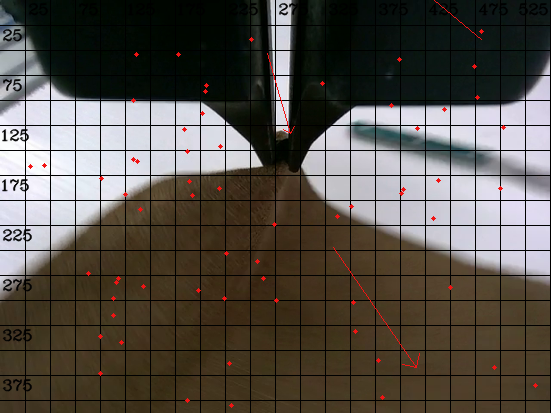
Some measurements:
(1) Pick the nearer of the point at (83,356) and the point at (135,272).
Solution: point at (83,356)
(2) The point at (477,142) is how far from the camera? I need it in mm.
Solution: 317
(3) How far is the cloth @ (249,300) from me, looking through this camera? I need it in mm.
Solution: 192
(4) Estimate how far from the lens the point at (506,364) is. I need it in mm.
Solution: 203
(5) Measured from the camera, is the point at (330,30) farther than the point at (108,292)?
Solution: no
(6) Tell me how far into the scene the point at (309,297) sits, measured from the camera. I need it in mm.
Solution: 204
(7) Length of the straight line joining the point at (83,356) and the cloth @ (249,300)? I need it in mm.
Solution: 85
